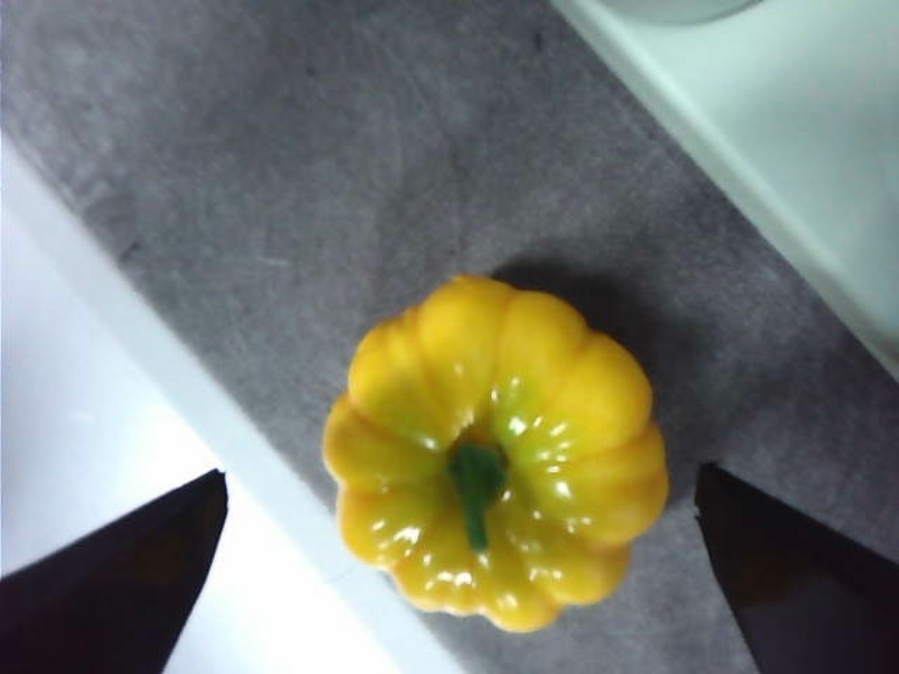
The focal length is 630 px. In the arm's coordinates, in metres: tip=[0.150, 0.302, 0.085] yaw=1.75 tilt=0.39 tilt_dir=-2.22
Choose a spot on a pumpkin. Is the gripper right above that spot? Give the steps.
Pumpkin: at (492, 450)
Spot straight below the gripper: (474, 476)
Gap right in the picture ≈ 0.003 m
Gap up in the picture ≈ 0.005 m
Picture right, in the arm's axes = (cos(yaw), sin(yaw)) = (cos(1.75), sin(1.75)) = (-0.178, 0.984)
Picture up, in the arm's axes = (-sin(yaw), cos(yaw)) = (-0.984, -0.178)
Move = gap right × picture right + gap up × picture up = 0.003 × (-0.178, 0.984) + 0.005 × (-0.984, -0.178) = (-0.005, 0.002) m
Target = tip + move = (0.150, 0.302) + (-0.005, 0.002) = (0.145, 0.304) m
Distance to move = √((-0.005)² + 0.002²) = 0.005 m
Lined up (within 0.02 m)? 0.005 < 0.02, so yes
